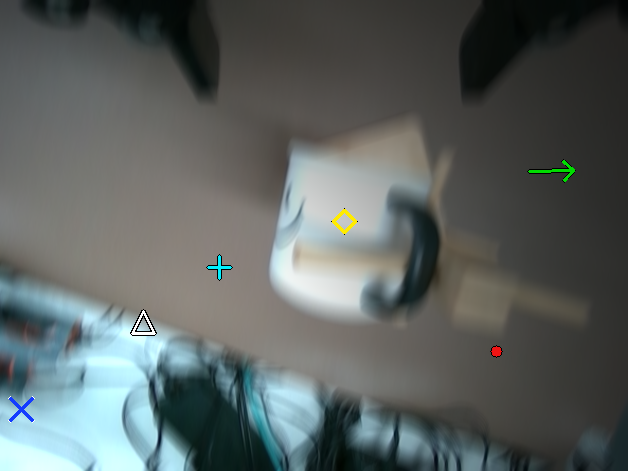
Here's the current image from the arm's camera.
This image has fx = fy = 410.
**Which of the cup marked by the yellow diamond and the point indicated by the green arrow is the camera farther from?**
The point indicated by the green arrow

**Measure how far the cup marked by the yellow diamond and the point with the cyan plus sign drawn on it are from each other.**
About 0.339 meters

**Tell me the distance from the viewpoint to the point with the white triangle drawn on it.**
About 0.543 meters

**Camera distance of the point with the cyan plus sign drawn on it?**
About 0.531 meters

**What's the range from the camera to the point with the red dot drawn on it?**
About 0.568 meters

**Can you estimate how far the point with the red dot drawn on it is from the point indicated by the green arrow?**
About 0.261 meters

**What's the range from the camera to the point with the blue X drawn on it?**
About 0.574 meters

